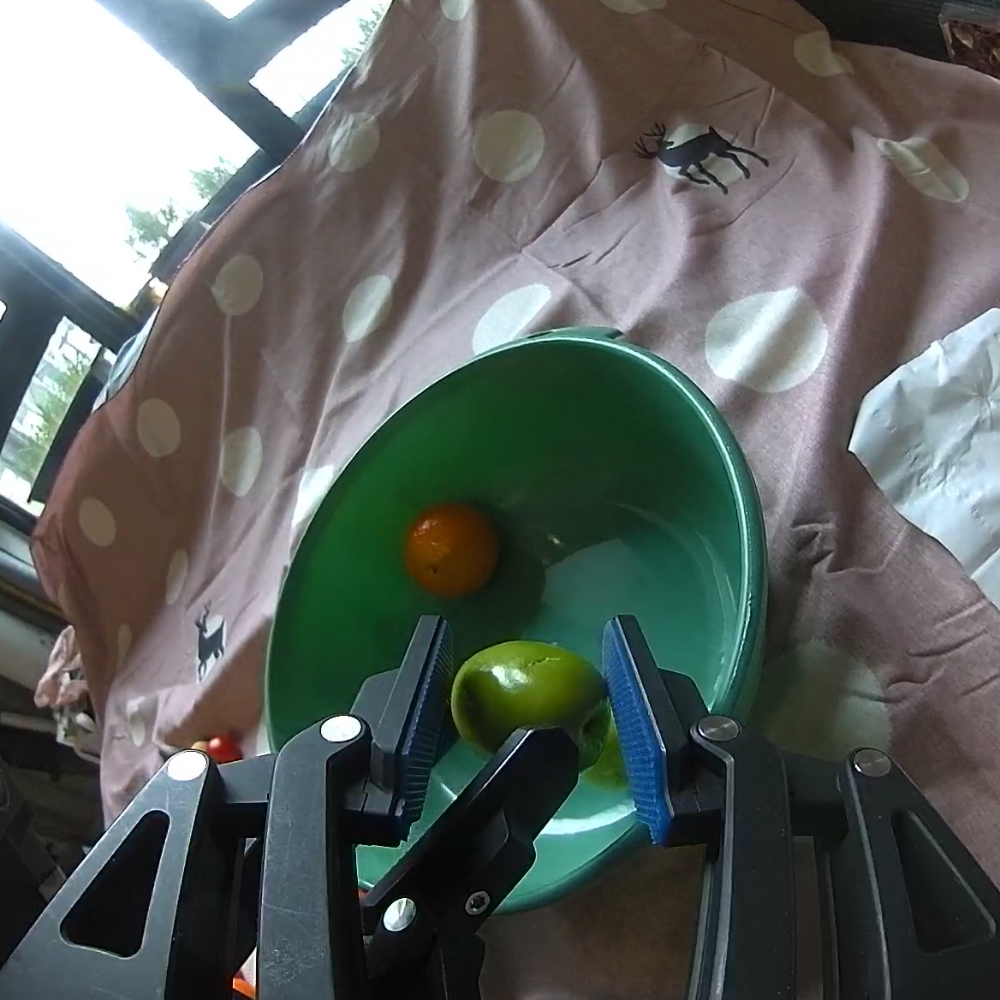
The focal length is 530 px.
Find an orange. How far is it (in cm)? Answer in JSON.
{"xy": [450, 542], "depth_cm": 23.3}
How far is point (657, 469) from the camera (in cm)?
20.0
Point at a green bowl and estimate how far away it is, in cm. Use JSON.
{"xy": [612, 480], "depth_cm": 22.3}
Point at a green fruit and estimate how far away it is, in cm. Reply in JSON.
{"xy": [512, 685], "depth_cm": 10.4}
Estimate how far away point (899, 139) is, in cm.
24.5
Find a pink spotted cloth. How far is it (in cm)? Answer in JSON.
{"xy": [469, 198], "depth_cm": 41.1}
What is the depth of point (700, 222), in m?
0.289
